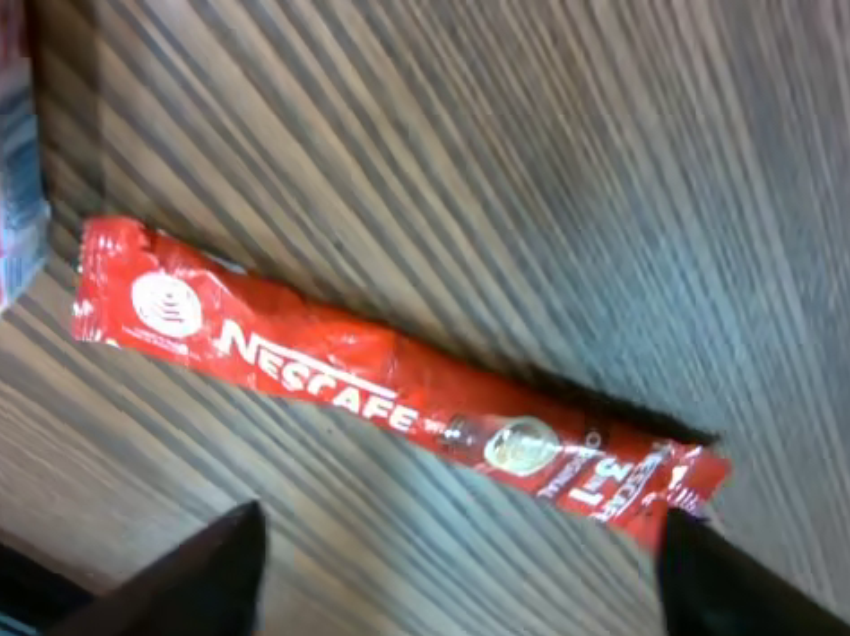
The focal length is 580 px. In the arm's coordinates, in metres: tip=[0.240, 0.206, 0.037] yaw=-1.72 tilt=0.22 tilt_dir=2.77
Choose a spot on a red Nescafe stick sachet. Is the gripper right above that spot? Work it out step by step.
Red Nescafe stick sachet: pixel (395, 387)
Going straight down, the gripper lands at: (472, 342)
Error right in the picture ≈ -0.017 m
Error up in the picture ≈ -0.008 m
Picture right, in the arm's axes = (cos(yaw), sin(yaw)) = (cos(-1.72), sin(-1.72)) = (-0.149, -0.989)
Picture up, in the arm's axes = (-sin(yaw), cos(yaw)) = (0.989, -0.149)
Move = error right × picture right + error up × picture up = -0.017 × (-0.149, -0.989) + (-0.008) × (0.989, -0.149) = (-0.005, 0.018) m
Goal = tip + move = (0.240, 0.206) + (-0.005, 0.018) = (0.235, 0.224) m
Distance to move = √((-0.005)² + 0.018²) = 0.019 m
Lined up (within 0.02 m)? 0.019 < 0.02, so yes
